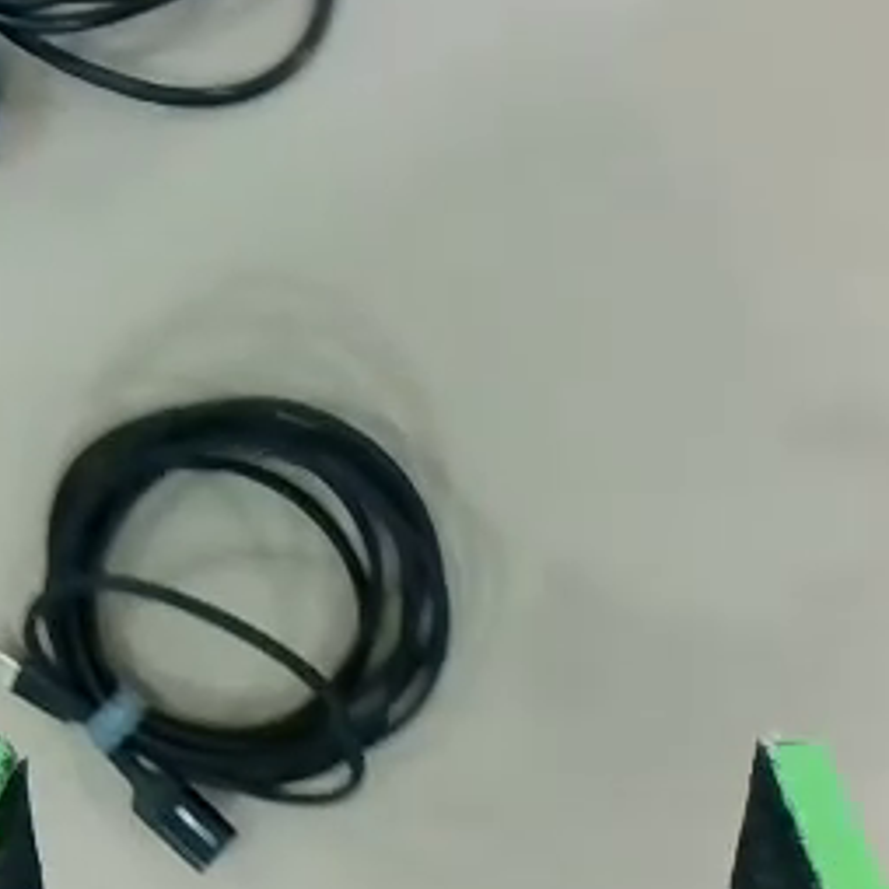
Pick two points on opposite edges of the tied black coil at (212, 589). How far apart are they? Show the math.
Real span: about 12.0 cm
Edges: (45, 563), (446, 627)
Apparent span = sqrt((446 - 45)^2 + (627 - 563)^2) = 406 px
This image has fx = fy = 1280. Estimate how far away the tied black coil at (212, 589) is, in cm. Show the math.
Depth = focal length * real span / apparent span = 1280 * 12.0 / 406 = 37.8 cm
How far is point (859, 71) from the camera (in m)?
0.406
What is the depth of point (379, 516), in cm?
38.2
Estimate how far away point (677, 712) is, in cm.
41.2
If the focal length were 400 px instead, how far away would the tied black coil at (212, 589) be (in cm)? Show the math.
Depth = focal length * real span / apparent span = 400 * 12.0 / 406 = 11.8 cm
